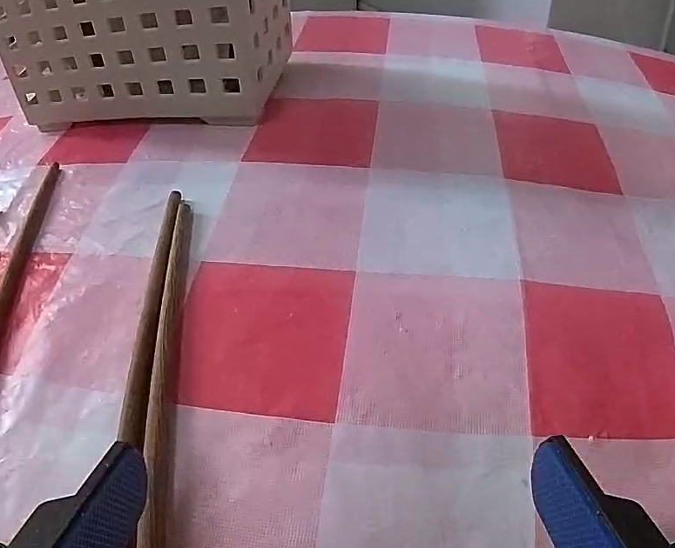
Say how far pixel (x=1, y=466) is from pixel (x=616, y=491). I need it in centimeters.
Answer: 18.4
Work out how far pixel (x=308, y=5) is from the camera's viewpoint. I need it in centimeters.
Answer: 62.0
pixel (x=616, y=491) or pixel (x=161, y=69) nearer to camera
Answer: pixel (x=616, y=491)
